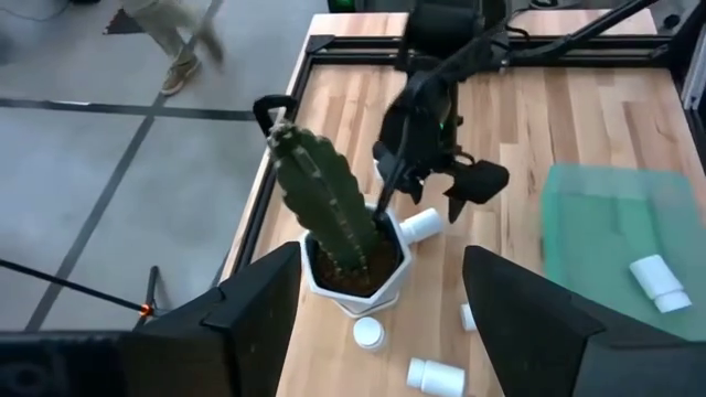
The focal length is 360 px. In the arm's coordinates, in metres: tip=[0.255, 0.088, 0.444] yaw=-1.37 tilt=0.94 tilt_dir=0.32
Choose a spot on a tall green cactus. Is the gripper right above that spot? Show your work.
Tall green cactus: pixel (317, 180)
Spot straight below the gripper: (418, 394)
Error right in the image ≈ -0.064 m
Error up in the image ≈ 0.131 m
Image right, in the arm's axes = (cos(yaw), sin(yaw)) = (cos(-1.37), sin(-1.37)) = (0.199, -0.980)
Image up, in the arm's axes = (-sin(yaw), cos(yaw)) = (0.980, 0.199)
Move = error right × image right + error up × image up = -0.064 × (0.199, -0.980) + 0.131 × (0.980, 0.199) = (0.116, 0.089) m
New position = tip + move = (0.255, 0.088) + (0.116, 0.089) = (0.371, 0.177) m
Distance to move = √(0.116² + 0.089²) = 0.146 m
Lined up (within 0.02 m)? 0.146 ≥ 0.02, so no
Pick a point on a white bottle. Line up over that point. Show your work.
White bottle: pixel (368, 331)
Spot straight below the gripper: (418, 394)
Error right in the image ≈ -0.056 m
Error up in the image ≈ 0.067 m
Image right, in the arm's axes = (cos(yaw), sin(yaw)) = (cos(-1.37), sin(-1.37)) = (0.199, -0.980)
Image up, in the arm's axes = (-sin(yaw), cos(yaw)) = (0.980, 0.199)
Move = error right × image right + error up × image up = -0.056 × (0.199, -0.980) + 0.067 × (0.980, 0.199) = (0.055, 0.068) m
New position = tip + move = (0.255, 0.088) + (0.055, 0.068) = (0.310, 0.156) m
Distance to move = √(0.055² + 0.068²) = 0.087 m
Lined up before the move (within 0.02 m)? 0.087 ≥ 0.02, so no
